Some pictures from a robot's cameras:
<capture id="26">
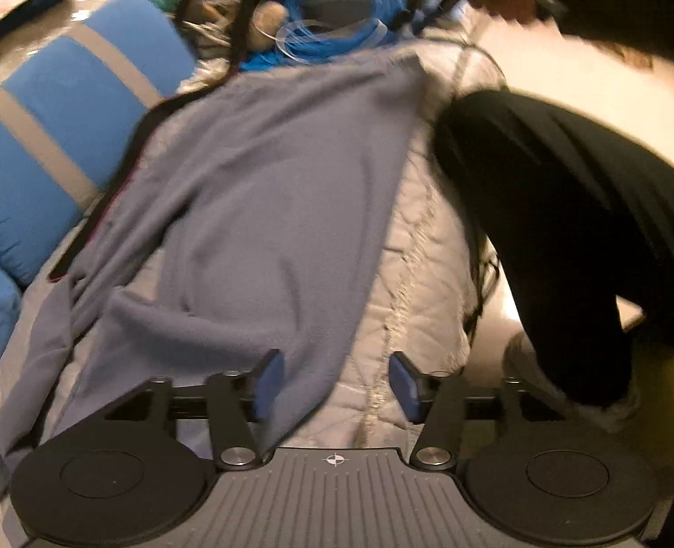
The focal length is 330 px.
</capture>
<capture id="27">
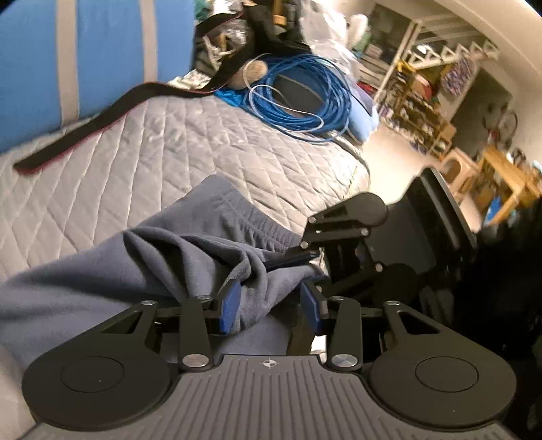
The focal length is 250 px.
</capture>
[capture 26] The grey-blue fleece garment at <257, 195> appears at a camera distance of 0.301m.
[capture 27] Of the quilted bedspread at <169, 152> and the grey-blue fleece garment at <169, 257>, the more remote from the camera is the quilted bedspread.
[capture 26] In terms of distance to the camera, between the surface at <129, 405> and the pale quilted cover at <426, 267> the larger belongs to the pale quilted cover at <426, 267>.
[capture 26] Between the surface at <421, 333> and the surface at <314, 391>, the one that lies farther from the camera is the surface at <421, 333>.
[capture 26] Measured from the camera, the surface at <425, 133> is 0.320m away.
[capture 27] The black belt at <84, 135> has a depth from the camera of 0.344m.
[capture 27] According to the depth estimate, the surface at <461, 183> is 1.703m from the camera.
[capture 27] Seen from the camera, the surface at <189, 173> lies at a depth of 0.373m.
